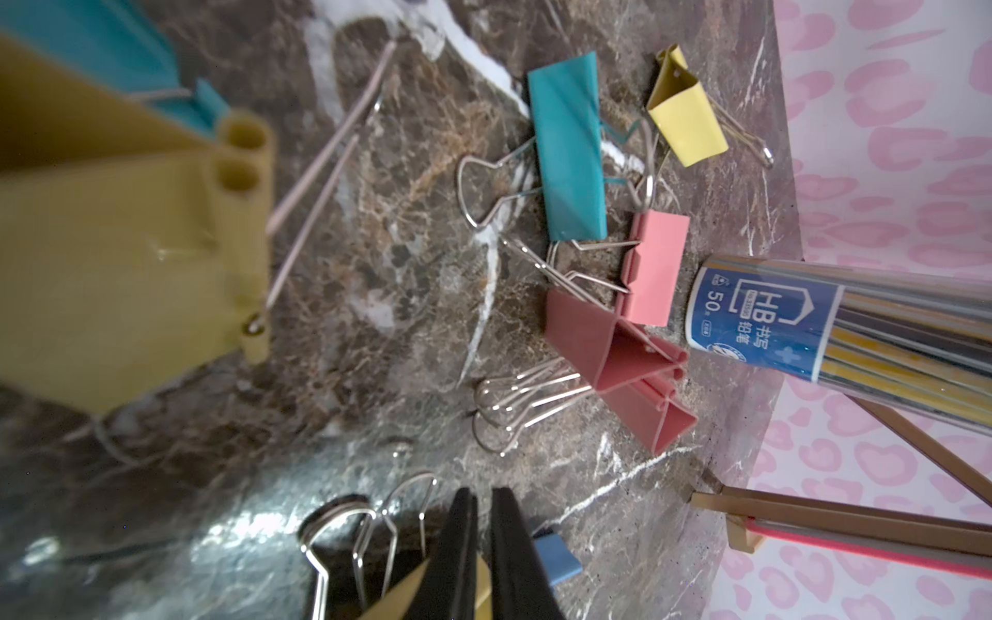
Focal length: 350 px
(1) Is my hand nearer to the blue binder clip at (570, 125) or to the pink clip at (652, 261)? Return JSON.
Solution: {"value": "blue binder clip"}
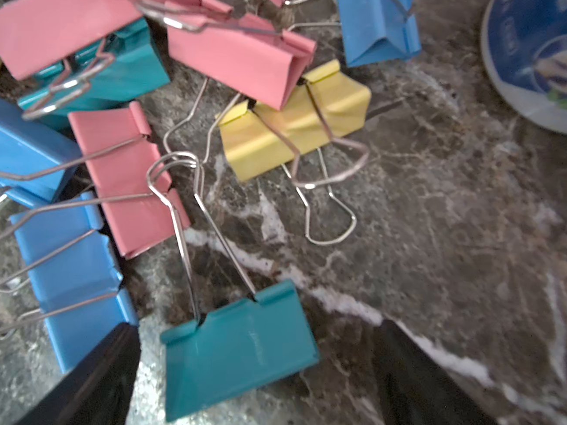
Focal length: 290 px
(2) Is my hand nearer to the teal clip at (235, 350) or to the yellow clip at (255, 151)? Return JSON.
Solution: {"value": "teal clip"}
